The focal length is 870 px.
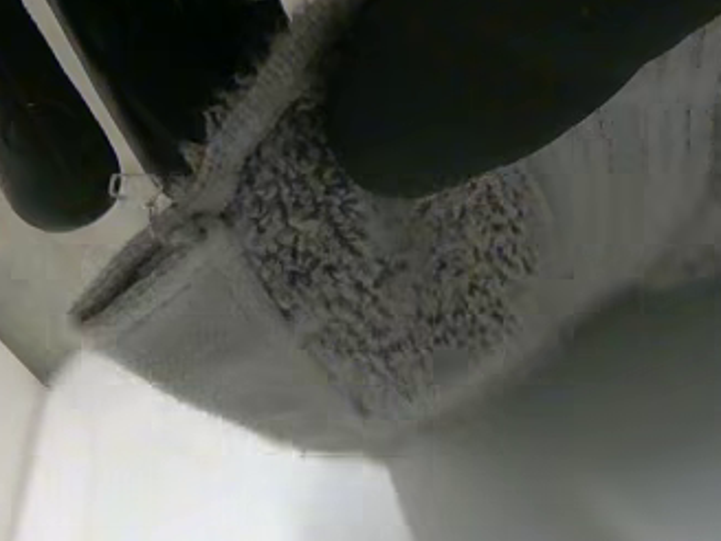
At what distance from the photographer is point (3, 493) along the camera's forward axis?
0.571m

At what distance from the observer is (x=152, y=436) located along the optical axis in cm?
54.3

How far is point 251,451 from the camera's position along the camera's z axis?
0.465 meters

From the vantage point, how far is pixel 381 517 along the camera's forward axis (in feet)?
1.188

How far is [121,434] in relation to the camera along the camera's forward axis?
0.567 metres

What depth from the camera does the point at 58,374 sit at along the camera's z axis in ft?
2.393
